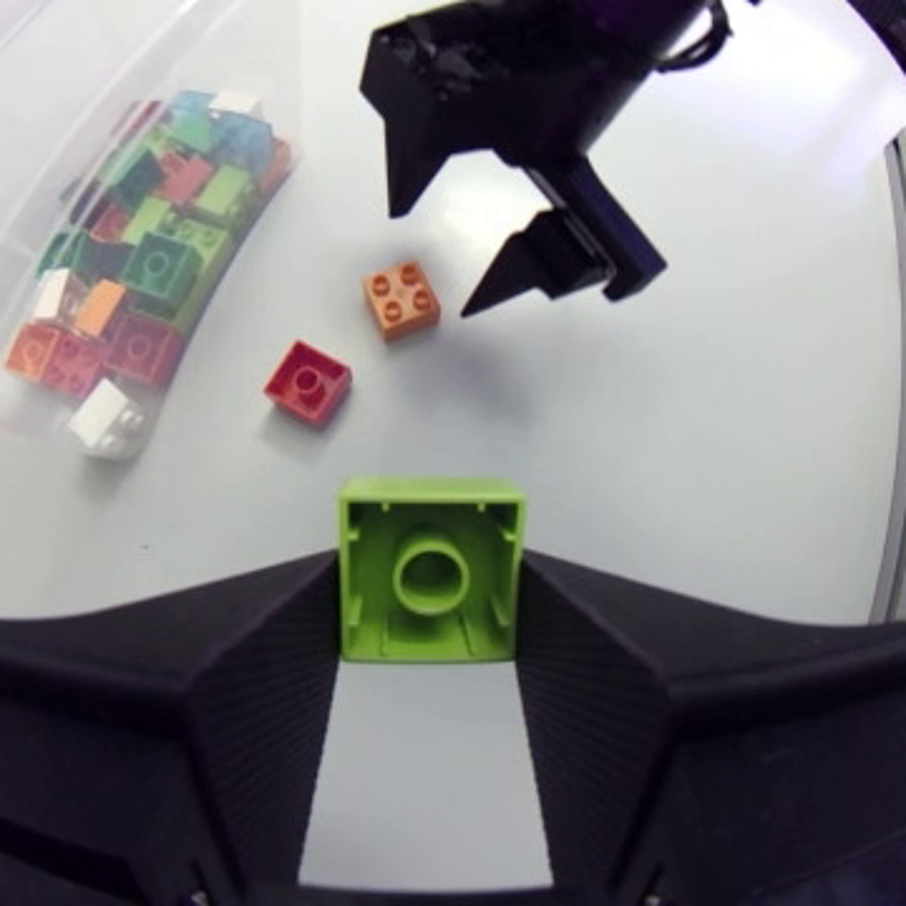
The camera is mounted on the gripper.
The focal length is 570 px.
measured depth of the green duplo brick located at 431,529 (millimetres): 95
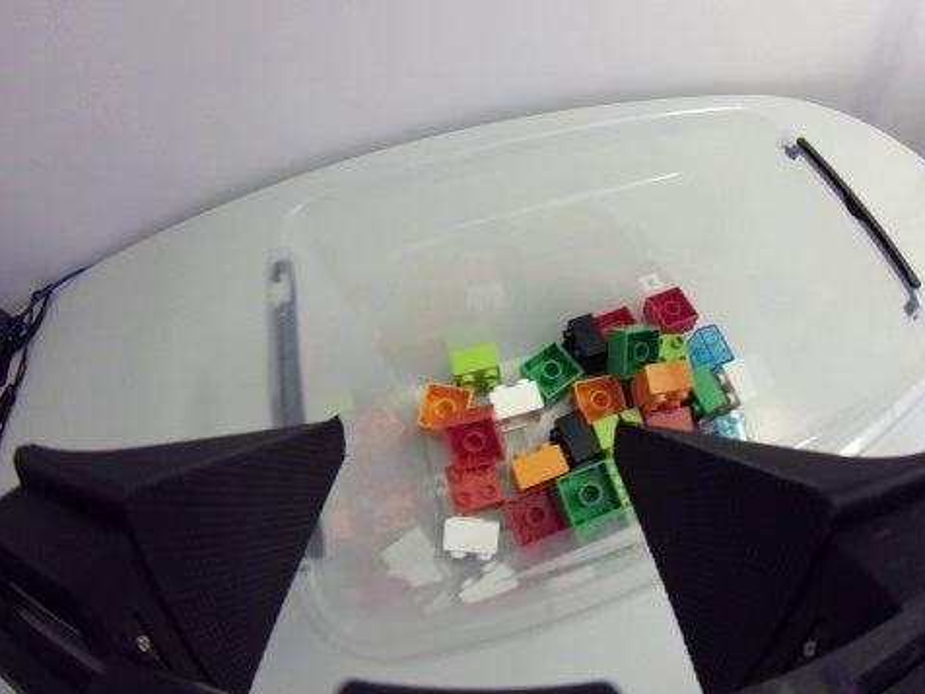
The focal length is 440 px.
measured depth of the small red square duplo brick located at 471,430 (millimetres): 262
